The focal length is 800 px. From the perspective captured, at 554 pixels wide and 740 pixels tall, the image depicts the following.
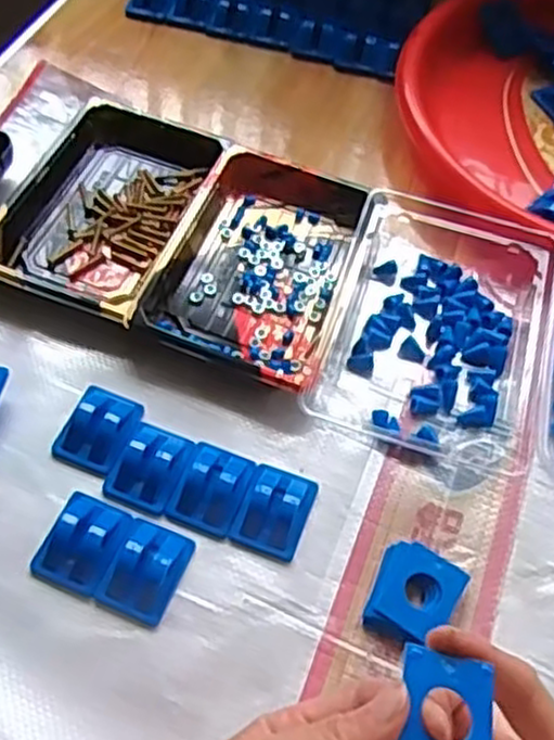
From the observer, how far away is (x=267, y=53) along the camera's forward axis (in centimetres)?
62.6

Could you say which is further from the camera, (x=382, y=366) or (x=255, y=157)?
(x=255, y=157)

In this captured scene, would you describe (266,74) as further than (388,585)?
Yes

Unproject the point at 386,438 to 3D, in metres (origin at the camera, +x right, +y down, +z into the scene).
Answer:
(0.060, 0.037, 0.437)

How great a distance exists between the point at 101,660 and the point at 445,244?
0.328m

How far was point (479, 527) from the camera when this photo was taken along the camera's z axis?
41.8 cm

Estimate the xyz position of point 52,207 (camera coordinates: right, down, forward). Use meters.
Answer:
(-0.146, -0.105, 0.510)

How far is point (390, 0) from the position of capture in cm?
62.4

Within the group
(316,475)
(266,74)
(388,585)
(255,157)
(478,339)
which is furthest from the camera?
(266,74)

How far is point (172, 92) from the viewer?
1.953ft

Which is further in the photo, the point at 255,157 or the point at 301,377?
the point at 255,157

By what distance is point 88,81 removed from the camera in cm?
58.0

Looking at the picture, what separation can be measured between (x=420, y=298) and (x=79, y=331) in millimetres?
208

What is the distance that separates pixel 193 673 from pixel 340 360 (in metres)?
0.186

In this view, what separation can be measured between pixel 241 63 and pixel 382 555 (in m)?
0.406

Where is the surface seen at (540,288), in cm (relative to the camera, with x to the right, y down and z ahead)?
(15.8, -4.9, 47.7)

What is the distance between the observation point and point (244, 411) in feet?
1.462

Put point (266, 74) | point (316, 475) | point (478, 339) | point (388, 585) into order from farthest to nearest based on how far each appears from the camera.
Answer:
point (266, 74), point (478, 339), point (316, 475), point (388, 585)

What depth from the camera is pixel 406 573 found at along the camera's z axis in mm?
390

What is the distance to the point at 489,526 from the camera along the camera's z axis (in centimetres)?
41.9

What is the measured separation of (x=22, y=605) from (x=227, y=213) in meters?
0.268

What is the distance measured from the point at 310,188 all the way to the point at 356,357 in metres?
0.133

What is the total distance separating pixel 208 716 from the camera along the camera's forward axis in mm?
357
